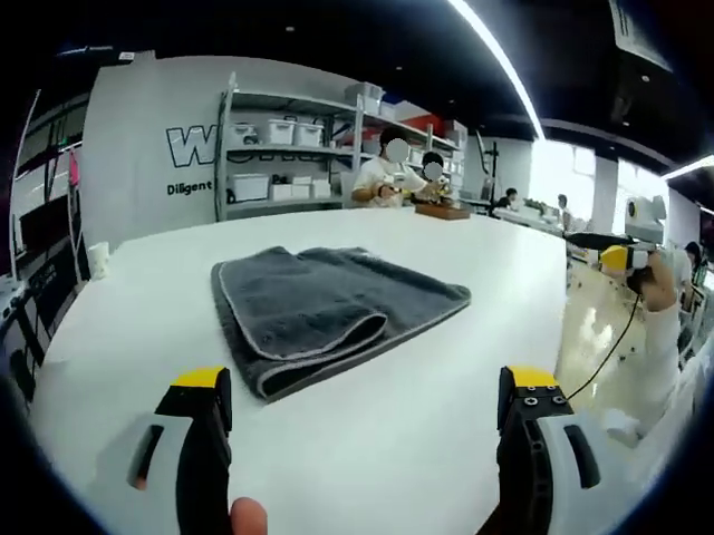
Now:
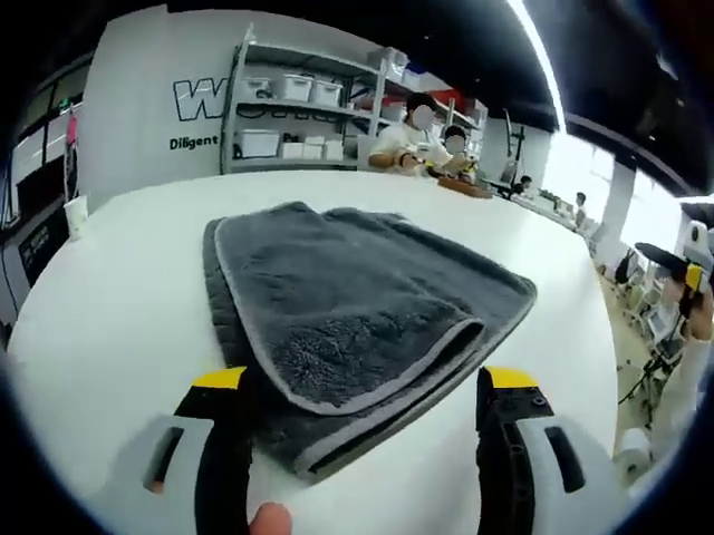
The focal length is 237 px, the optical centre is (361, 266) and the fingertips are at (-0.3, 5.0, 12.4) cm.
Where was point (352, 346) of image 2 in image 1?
[295, 329]
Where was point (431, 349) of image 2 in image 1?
[345, 333]
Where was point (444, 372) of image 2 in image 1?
[353, 348]
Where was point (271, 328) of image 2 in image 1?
[253, 322]
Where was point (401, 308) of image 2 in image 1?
[330, 310]
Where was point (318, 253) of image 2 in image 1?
[288, 282]
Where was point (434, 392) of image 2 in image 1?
[348, 358]
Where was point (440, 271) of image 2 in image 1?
[377, 287]
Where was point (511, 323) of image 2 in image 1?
[432, 320]
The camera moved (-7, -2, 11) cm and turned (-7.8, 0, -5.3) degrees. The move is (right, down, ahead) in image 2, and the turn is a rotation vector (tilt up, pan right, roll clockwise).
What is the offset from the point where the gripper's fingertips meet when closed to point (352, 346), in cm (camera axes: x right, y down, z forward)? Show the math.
Match in image 1: (295, 329)
Lens distortion: too large to triangulate
Depth ≈ 13.3 cm
Right of the camera ≈ -0.5 cm
Down from the camera ≈ 4.7 cm
Offset = (right, down, depth) − fingertips = (-0.5, 4.7, 13.3) − (-0.3, 5.0, 12.4) = (-0.2, -0.3, 0.9) cm
Between the fingers? maybe
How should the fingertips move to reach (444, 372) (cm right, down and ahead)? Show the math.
Match in image 1: (353, 348)
Lens distortion: too large to triangulate
Depth ≈ 14.1 cm
Right of the camera ≈ 5.6 cm
Down from the camera ≈ 7.1 cm
Offset = (right, down, depth) − fingertips = (5.6, 7.1, 14.1) − (-0.3, 5.0, 12.4) = (5.9, 2.1, 1.7) cm
Between the fingers? no
